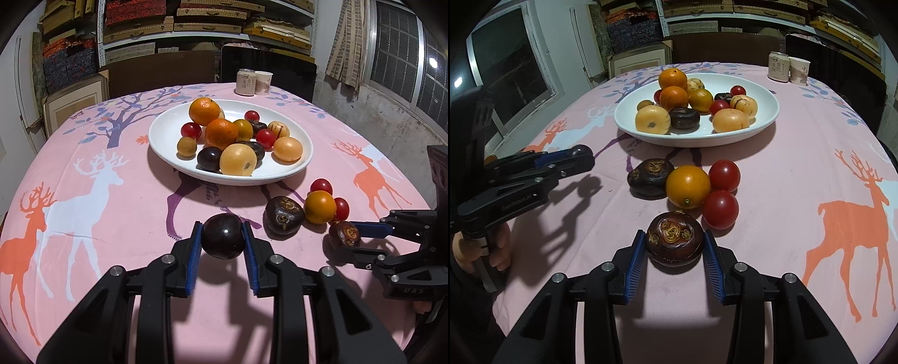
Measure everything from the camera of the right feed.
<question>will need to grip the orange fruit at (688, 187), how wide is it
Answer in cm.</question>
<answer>~3.4 cm</answer>
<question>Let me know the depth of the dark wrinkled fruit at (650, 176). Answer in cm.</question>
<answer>~15.7 cm</answer>
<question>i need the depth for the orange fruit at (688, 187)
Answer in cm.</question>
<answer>~13.0 cm</answer>
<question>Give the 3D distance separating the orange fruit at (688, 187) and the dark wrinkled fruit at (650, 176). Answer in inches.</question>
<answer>~1.7 in</answer>
